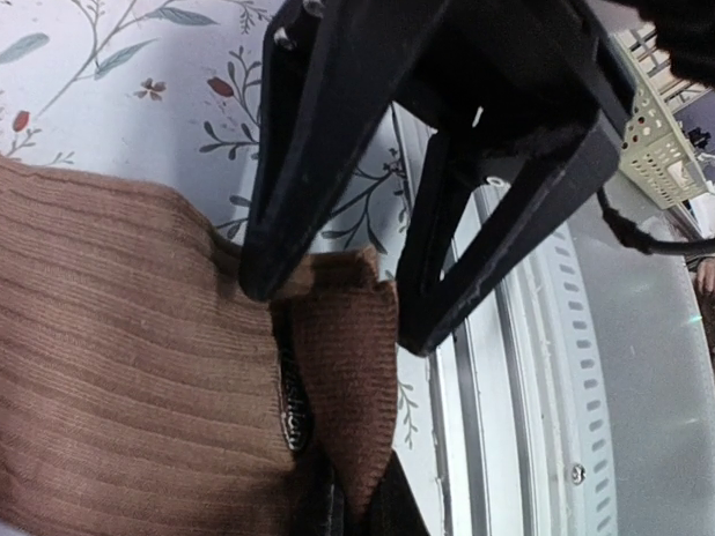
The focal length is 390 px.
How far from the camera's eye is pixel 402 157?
0.528 feet

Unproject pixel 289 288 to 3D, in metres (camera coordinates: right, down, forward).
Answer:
(-0.017, 0.005, 0.098)

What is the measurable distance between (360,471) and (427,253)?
6.4 cm

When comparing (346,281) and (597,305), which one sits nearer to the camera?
(346,281)

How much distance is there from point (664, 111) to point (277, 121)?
16.33 inches

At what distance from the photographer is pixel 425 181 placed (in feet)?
0.412

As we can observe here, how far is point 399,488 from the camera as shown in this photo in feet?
0.235

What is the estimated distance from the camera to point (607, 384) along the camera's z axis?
0.188m

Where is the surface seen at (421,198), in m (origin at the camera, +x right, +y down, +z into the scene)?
(0.021, -0.022, 0.124)

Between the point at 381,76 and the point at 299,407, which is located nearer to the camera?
the point at 381,76

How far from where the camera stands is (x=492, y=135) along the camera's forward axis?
0.108 meters

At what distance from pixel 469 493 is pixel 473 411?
1.18 inches

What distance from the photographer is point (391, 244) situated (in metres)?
0.139

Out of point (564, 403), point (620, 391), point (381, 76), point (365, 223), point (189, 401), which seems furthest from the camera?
point (620, 391)

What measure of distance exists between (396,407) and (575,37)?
9.7cm

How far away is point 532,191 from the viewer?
8.5cm

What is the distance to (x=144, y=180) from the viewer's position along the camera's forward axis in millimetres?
99

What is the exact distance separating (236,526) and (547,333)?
0.154 meters

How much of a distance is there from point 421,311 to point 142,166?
89 millimetres

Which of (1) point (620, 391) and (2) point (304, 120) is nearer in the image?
(2) point (304, 120)

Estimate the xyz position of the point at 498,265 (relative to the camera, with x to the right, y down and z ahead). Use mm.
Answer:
(34, -1, 90)

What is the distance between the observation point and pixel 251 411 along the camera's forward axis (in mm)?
90

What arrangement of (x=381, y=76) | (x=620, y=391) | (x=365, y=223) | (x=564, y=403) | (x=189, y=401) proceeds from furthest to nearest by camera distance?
(x=620, y=391), (x=564, y=403), (x=365, y=223), (x=189, y=401), (x=381, y=76)
